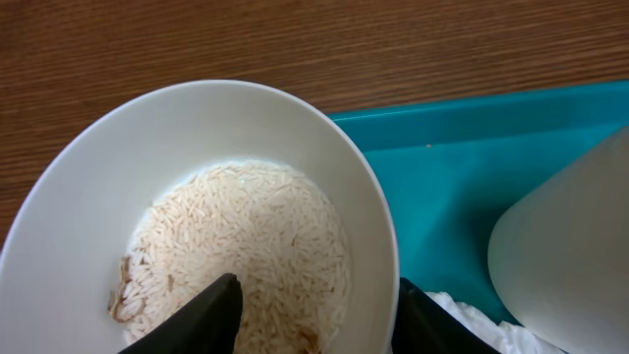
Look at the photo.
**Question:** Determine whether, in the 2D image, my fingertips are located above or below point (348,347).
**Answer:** above

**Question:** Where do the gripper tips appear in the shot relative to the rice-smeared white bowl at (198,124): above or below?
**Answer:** below

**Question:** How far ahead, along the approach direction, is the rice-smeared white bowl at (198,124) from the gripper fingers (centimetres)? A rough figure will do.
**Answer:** 4 cm

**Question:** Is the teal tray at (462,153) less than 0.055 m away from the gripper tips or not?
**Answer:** no

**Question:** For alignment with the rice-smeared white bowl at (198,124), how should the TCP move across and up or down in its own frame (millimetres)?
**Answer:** left 43 mm, up 38 mm

